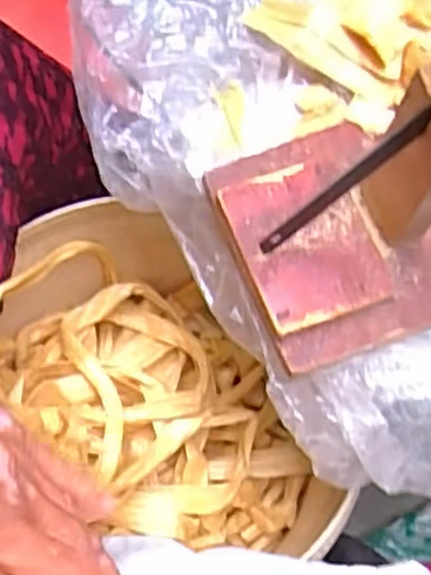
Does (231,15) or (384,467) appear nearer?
(384,467)

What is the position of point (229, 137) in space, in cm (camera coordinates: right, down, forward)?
(0.7, -7.8, 41.0)

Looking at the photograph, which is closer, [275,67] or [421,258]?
[421,258]

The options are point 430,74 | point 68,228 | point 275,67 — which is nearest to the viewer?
point 430,74

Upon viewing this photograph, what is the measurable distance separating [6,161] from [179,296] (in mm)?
222

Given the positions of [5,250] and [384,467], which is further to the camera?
[5,250]

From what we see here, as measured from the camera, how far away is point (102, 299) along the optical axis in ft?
1.950

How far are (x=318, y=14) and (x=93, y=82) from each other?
129 millimetres

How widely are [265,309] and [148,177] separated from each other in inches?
4.65

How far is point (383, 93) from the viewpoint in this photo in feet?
1.369

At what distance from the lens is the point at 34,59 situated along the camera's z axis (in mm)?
493

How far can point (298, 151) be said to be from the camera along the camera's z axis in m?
0.402

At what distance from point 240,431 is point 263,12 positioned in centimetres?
30.4

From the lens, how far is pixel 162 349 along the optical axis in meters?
0.608

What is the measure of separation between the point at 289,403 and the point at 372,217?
0.103m

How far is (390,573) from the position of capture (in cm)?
36.3

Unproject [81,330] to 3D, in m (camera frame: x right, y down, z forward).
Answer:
(-0.107, 0.035, 0.583)

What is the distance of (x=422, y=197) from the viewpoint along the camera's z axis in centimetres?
34.3

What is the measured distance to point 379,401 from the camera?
359mm

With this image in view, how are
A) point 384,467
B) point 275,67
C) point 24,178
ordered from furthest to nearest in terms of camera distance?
point 24,178 → point 275,67 → point 384,467

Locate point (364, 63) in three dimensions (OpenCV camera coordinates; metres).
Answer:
(0.080, -0.118, 0.422)

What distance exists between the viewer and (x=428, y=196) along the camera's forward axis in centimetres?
34.1

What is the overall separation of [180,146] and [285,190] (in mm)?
71
